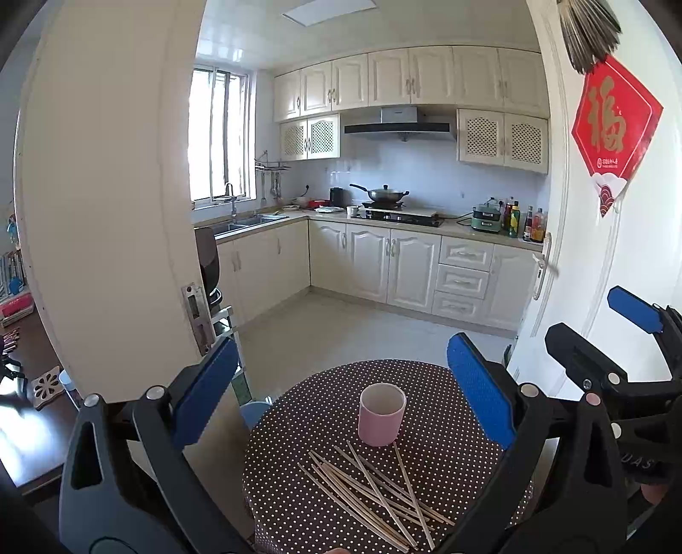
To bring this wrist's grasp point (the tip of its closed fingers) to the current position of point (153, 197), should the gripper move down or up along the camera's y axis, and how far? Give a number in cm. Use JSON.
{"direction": "up", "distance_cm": 12.5}

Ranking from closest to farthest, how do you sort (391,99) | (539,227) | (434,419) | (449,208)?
(434,419) → (539,227) → (391,99) → (449,208)

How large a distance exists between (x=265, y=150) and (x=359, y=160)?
3.143 feet

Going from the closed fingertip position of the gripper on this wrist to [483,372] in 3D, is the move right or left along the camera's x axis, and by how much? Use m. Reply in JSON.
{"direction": "right", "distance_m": 0.050}

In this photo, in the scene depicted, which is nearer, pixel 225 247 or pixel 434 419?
pixel 434 419

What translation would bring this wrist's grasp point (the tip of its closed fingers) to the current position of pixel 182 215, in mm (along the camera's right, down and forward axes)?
(-245, -106, 213)

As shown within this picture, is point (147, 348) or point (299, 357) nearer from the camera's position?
point (147, 348)

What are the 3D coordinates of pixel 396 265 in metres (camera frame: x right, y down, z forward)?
(0.419, 0.022, 2.041)

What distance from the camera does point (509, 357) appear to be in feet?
3.997

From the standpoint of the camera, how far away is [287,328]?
1.927 meters

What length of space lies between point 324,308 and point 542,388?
6.124 feet

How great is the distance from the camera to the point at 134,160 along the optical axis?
238 millimetres

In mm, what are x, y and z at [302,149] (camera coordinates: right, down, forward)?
(-406, -1145, 2470)

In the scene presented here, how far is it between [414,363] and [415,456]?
276mm

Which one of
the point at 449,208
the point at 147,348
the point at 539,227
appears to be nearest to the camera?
the point at 147,348

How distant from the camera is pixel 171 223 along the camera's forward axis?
324 mm

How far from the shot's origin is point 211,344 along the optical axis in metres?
0.423

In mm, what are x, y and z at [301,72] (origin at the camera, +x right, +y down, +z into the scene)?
(-403, -1863, 2067)

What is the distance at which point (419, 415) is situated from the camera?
1.512ft

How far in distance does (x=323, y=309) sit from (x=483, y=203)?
1.651 meters

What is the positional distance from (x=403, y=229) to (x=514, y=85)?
1.460m

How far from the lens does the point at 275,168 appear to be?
2.563m

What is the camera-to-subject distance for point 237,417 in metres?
0.495

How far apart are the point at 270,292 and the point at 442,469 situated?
189.9 cm

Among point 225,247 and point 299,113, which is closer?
point 225,247

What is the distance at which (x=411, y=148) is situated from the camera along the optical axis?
215.9 centimetres

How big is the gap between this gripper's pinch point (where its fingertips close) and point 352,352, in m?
1.647
